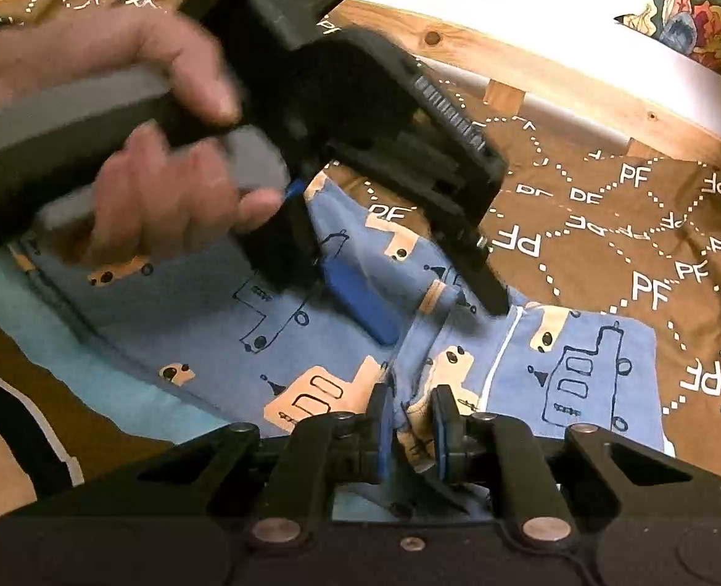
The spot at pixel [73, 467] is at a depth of 13.7 cm.
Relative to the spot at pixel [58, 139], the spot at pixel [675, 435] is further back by 12.1 cm.
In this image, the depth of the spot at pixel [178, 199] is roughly 12.5 cm.
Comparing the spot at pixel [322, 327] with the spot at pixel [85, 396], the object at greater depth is the spot at pixel [322, 327].
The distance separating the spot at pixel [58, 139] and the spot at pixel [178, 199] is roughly 4.1 cm.
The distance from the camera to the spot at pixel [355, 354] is 23.9 cm.
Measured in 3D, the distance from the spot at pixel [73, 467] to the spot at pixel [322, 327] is 15.0 cm.
